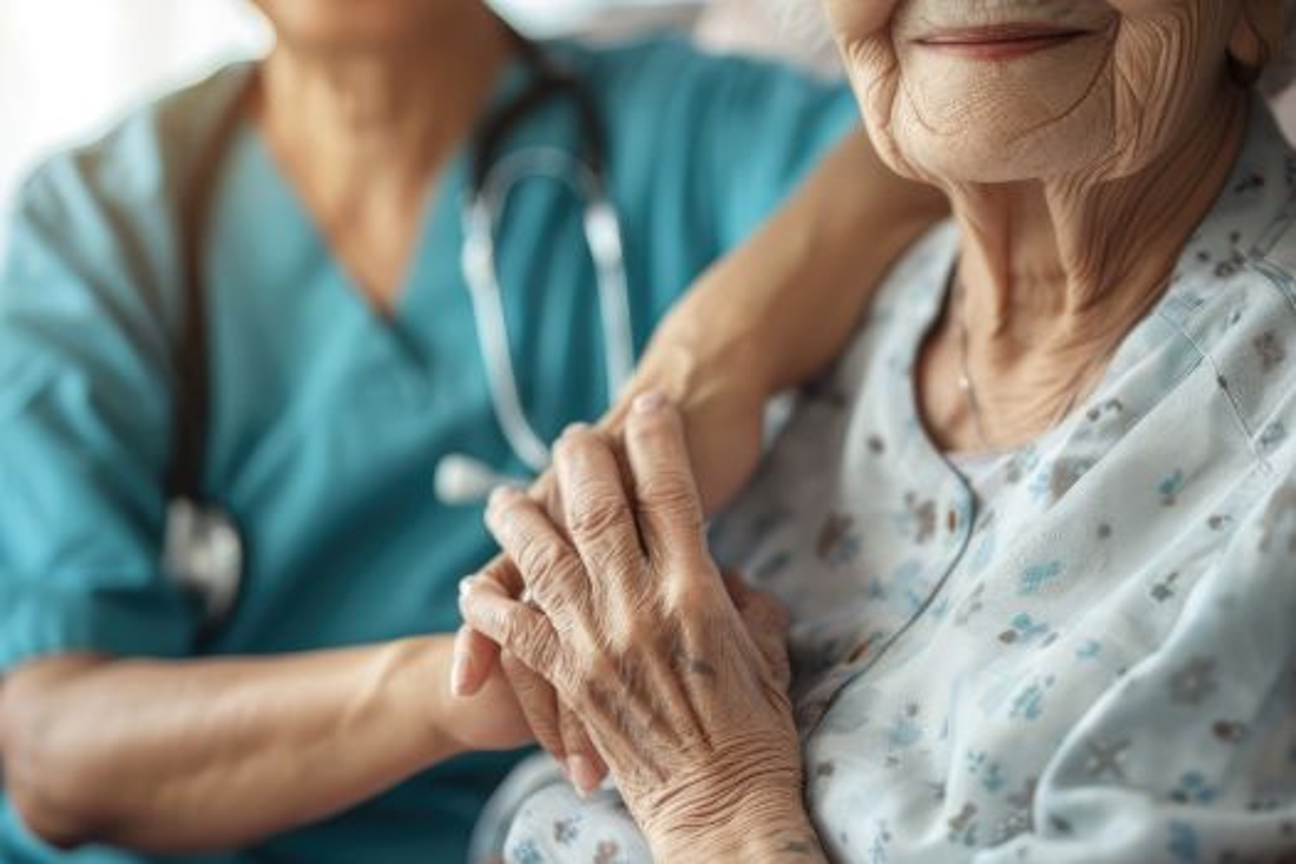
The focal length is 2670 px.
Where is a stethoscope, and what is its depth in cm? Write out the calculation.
Pixel: (490, 191)
Edges: (164, 541), (603, 151)
Size in the image = sqrt((603 - 164)**2 + (541 - 151)**2) = 587 px
Actual size ~ 26.9 cm
Depth = focal length * actual size / size in the image = 2670 * 26.9 / 587 = 122.4 cm
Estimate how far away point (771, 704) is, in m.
0.981
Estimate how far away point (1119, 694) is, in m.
0.876
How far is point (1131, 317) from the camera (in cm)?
97.1
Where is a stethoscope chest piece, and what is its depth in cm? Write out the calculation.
Pixel: (203, 556)
Edges: (186, 499), (223, 620)
Size in the image = sqrt((223 - 186)**2 + (620 - 499)**2) = 127 px
Actual size ~ 5.7 cm
Depth = focal length * actual size / size in the image = 2670 * 5.7 / 127 = 119.8 cm
